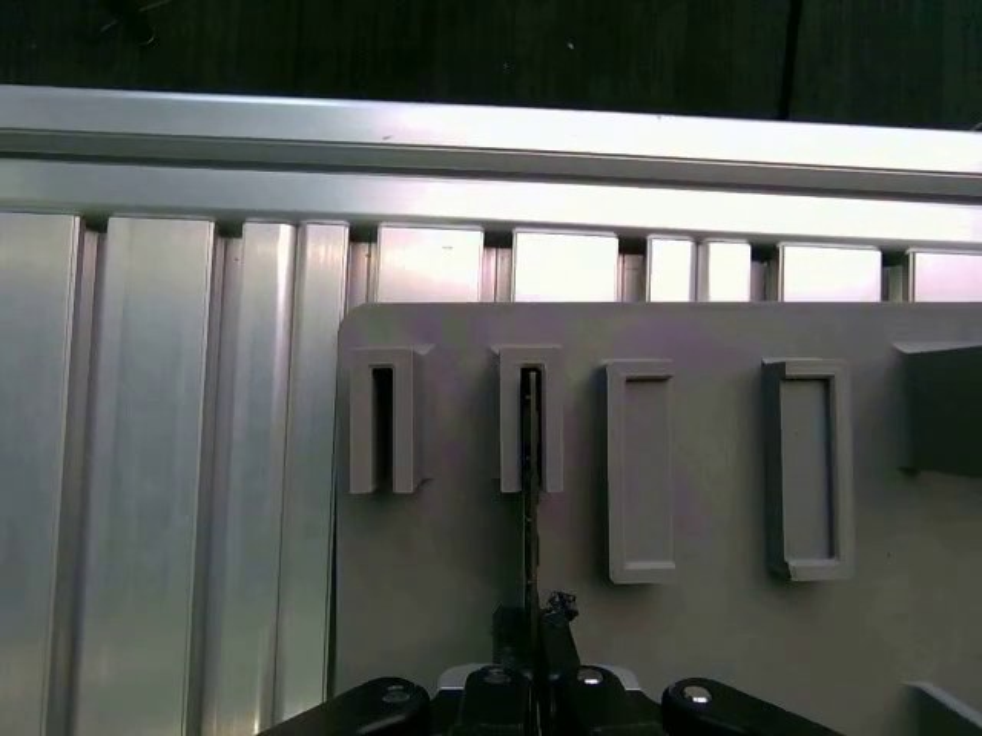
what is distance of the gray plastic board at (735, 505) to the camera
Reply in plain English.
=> I'd estimate 6.7 inches.
